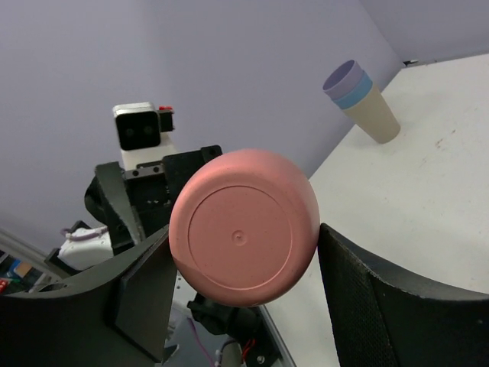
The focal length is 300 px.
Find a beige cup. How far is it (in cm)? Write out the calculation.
Position in the image: (370, 114)
Edge pixels: (363, 128), (388, 107)
Apparent span = √((388 - 363)² + (128 - 107)²) = 33 px
Actual span ≈ 6.7 cm
Distance = focal length × actual span / apparent span = 300 × 6.7 / 33 = 60.9 cm
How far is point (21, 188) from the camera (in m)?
0.687
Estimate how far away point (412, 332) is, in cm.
6.1
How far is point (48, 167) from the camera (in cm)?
69.0
